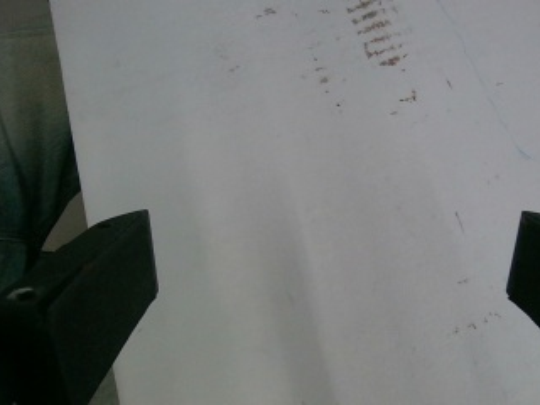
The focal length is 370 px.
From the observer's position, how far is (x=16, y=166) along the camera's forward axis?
16.11 inches

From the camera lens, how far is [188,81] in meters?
0.272

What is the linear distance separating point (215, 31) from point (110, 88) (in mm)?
88

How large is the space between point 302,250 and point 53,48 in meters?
0.377

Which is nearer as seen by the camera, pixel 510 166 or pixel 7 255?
pixel 510 166

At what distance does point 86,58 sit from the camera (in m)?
0.280

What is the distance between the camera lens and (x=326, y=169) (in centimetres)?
25.0

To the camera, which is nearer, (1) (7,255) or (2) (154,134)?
(2) (154,134)

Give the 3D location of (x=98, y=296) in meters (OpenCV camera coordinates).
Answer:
(-0.032, 0.018, 0.072)

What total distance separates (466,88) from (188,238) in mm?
229

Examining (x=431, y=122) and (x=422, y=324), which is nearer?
(x=422, y=324)

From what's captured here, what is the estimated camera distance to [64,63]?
10.98 inches

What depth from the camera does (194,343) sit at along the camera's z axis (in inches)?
8.80

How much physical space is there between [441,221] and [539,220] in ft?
0.545

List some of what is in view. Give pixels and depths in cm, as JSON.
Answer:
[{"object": "white sheet", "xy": [294, 210], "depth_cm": 24.3}]

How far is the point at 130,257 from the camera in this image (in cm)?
8.3

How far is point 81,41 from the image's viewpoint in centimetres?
28.4

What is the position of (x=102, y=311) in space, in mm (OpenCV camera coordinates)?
(-32, 21, 72)
